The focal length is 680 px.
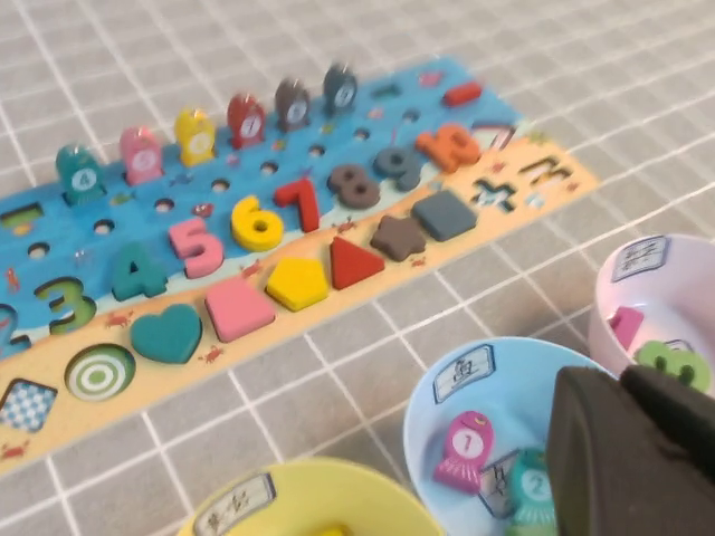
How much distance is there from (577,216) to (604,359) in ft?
0.46

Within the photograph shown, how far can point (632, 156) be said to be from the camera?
520 millimetres

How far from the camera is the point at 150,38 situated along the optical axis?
573 millimetres

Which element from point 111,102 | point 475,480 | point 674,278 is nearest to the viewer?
point 475,480

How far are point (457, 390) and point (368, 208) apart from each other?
0.505 ft

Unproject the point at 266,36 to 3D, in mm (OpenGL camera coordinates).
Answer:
(-80, 206, -591)

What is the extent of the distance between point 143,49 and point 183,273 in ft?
0.83

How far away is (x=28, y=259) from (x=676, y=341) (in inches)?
15.14

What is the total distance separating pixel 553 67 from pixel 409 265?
276 millimetres

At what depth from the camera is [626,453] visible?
0.270ft

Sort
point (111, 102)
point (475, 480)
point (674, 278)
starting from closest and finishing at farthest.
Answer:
1. point (475, 480)
2. point (674, 278)
3. point (111, 102)

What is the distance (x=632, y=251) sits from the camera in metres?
0.40

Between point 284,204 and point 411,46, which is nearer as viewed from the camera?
point 284,204

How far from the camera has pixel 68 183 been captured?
1.385 ft

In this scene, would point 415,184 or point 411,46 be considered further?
point 411,46

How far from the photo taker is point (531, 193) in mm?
482

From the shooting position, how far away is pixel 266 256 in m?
0.42

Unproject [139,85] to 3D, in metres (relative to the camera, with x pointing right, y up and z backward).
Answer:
(-0.170, 0.147, -0.529)

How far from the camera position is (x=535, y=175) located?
496 millimetres

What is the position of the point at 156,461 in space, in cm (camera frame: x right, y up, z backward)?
(-9.8, -9.1, -33.3)

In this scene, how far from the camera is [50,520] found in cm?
31.0

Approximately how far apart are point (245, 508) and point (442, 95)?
37.6 centimetres

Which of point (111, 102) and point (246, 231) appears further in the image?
point (111, 102)
